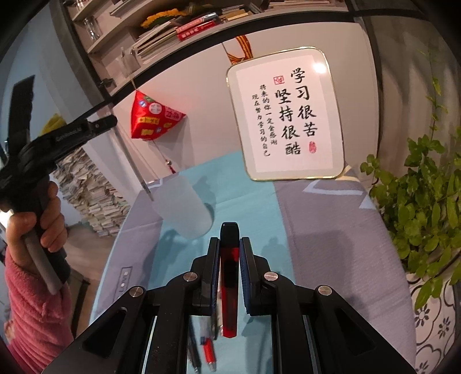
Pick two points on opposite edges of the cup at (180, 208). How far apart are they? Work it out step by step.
Actual size ≈ 7.4 cm
Edges: (164, 222), (198, 194)
Apparent size = √((198 - 164)² + (222 - 194)²) = 44 px
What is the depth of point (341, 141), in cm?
24.6
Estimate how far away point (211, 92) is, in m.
0.536
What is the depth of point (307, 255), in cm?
21.3
